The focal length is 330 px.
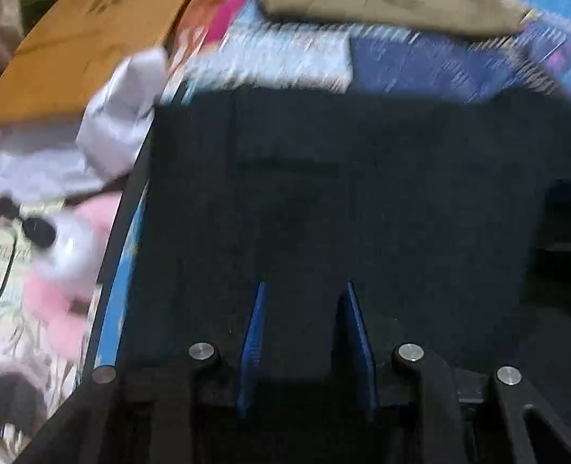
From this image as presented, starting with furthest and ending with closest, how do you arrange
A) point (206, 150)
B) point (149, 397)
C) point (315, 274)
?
point (206, 150) > point (315, 274) > point (149, 397)

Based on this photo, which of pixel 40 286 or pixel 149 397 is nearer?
pixel 149 397

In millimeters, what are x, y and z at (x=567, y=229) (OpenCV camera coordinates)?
(153, 2, 130)

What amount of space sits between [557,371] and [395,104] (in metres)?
0.158

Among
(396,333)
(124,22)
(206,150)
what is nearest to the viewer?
(396,333)

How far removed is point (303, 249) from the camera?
132 mm

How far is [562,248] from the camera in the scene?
11.2cm

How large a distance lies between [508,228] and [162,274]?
0.531ft

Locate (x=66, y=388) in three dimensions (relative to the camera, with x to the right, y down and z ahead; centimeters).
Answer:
(-23.9, 17.3, 26.8)

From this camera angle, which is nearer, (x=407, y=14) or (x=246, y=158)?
(x=246, y=158)

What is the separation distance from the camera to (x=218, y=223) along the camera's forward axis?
13.8 cm

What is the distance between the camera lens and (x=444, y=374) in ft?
0.214

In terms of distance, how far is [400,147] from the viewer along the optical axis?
15.1cm

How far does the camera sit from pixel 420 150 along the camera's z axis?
0.498ft

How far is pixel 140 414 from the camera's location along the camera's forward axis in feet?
0.200

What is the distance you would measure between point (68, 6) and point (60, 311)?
56.1 cm

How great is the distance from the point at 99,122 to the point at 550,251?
1.205 ft

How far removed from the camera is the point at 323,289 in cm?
12.5

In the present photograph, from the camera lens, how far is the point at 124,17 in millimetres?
384

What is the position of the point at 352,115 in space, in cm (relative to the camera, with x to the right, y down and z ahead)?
(3.3, -5.8, 15.6)

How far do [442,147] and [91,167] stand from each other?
0.381 m

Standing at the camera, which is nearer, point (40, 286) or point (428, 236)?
point (428, 236)

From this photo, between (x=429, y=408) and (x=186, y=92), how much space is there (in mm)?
209
